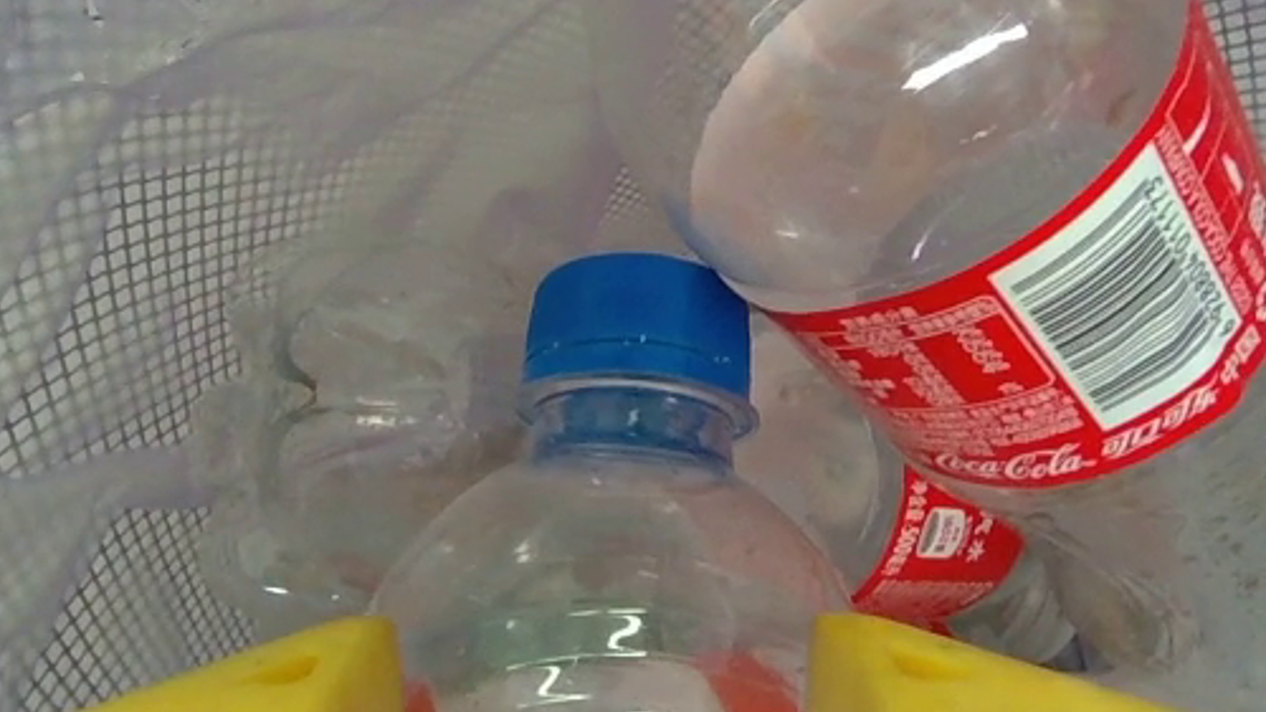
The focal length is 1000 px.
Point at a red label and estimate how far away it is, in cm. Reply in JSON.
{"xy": [1095, 343], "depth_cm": 11.0}
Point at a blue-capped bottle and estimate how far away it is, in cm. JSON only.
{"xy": [603, 609], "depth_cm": 9.8}
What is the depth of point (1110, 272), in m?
0.11
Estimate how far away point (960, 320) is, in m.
0.11
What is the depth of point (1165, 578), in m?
0.14
